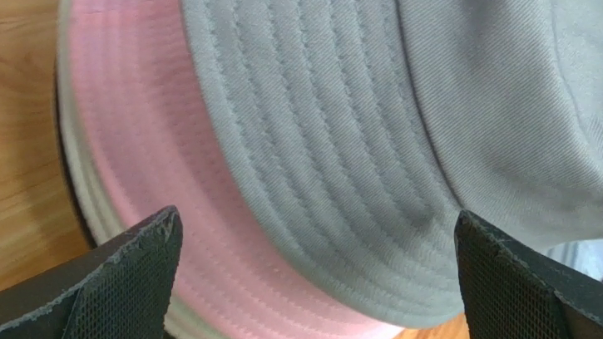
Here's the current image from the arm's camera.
is the spot at (44, 125) closer than 550 mm to the camera
True or false? True.
Please determine whether the spot at (275, 170) is closer to the camera than the spot at (511, 274). True or false? False.
Based on this photo, what's the distance between the spot at (491, 160) and the spot at (431, 170)? Best guess: 17 mm.
How far is the spot at (431, 170) from where the picture was taken? Roughly 157 mm.
What's the depth of the spot at (56, 258) in this frame? About 255 mm from the camera.
Depth of the spot at (491, 160) from the viewer? The depth is 154 mm.
What's the depth to the spot at (402, 262)? Depth: 175 mm.
What's the straight distance from the spot at (275, 170) over to the spot at (402, 262)? The distance is about 53 mm.
